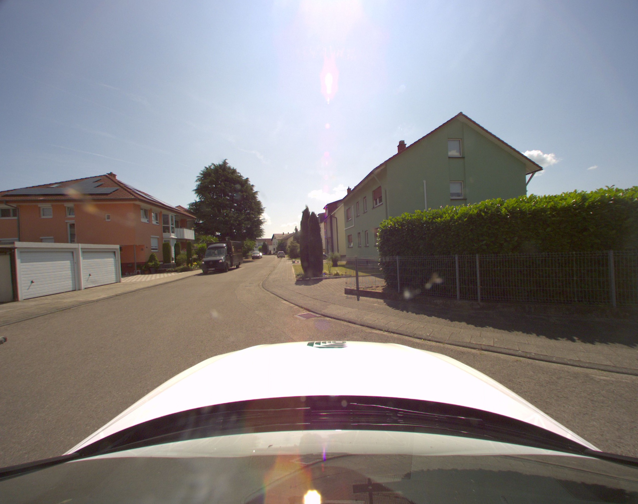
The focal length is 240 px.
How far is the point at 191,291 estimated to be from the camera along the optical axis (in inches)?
421

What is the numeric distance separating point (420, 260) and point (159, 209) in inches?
1072

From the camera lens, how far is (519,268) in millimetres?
5156

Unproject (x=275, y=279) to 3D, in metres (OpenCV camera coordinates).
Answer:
(-2.71, 1.62, 13.35)

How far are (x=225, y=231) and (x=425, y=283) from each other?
38049mm

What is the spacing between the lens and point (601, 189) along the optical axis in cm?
522

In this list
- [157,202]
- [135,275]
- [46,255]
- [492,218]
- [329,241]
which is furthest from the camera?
[329,241]

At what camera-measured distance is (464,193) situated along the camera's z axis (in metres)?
15.8

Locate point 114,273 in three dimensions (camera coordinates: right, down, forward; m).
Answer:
(-13.61, 1.49, 15.56)

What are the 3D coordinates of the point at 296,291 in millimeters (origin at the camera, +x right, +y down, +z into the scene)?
(-1048, 1575, 9370)

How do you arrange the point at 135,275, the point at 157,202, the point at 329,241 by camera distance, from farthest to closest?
the point at 329,241 > the point at 157,202 > the point at 135,275

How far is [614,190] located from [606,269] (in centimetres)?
178

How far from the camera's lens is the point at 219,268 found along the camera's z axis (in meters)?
20.2

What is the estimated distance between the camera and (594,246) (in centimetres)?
468

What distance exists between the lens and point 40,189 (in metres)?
22.6

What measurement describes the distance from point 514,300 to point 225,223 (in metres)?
40.4

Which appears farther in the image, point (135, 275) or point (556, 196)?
point (135, 275)

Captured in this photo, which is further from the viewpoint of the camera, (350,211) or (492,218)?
(350,211)

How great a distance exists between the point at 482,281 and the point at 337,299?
3.81m

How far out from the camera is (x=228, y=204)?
137 feet

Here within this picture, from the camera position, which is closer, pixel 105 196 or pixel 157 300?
pixel 157 300

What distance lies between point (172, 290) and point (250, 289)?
13.1 ft

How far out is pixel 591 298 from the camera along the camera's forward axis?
15.8ft
